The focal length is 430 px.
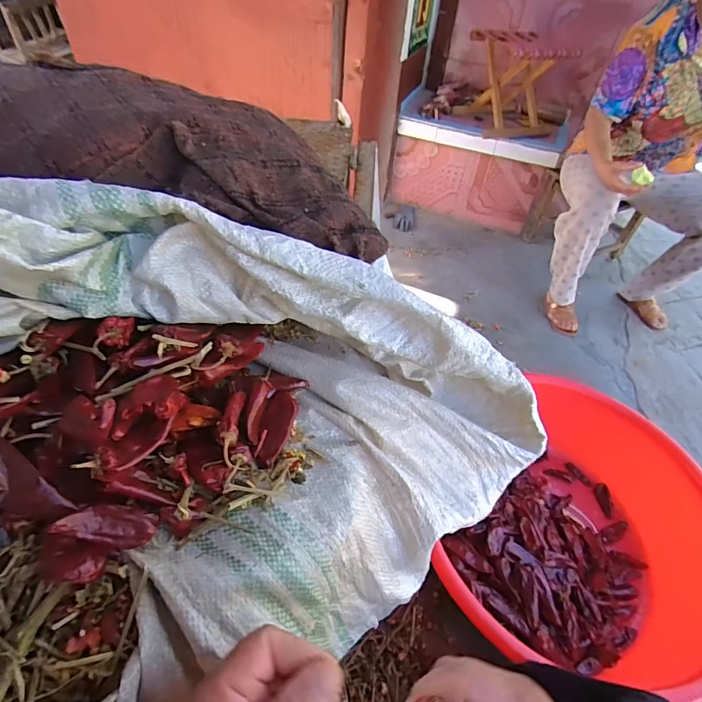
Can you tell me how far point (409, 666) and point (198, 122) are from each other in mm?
888

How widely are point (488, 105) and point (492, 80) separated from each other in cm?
10.8

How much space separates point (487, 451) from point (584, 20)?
133.4 cm

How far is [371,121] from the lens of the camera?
1404 mm

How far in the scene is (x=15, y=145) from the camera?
0.397 meters

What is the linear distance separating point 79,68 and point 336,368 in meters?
0.434

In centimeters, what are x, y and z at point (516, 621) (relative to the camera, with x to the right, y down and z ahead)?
(28.2, 46.3, 74.0)

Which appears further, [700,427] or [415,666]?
[700,427]

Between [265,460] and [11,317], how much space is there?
22.4 cm

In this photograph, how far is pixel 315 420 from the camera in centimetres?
42.0

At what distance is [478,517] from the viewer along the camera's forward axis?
1.486 ft

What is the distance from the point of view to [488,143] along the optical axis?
1423mm

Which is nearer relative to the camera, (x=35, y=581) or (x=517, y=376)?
(x=35, y=581)

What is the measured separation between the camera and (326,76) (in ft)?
4.349

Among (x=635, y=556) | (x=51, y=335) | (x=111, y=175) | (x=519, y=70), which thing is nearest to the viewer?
(x=51, y=335)

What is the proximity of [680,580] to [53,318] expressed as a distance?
106.0cm

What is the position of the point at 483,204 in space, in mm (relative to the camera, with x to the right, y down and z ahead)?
(495, -546, 1612)

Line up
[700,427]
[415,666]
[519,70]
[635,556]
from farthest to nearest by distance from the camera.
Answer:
[519,70] > [700,427] > [635,556] > [415,666]

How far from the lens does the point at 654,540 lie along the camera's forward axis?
2.887 feet

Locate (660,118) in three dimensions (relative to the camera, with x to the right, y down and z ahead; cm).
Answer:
(72.3, -54.1, 100.7)

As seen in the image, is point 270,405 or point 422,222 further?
point 422,222

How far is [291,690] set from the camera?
23.6 cm

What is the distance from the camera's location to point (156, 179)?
1.462 feet
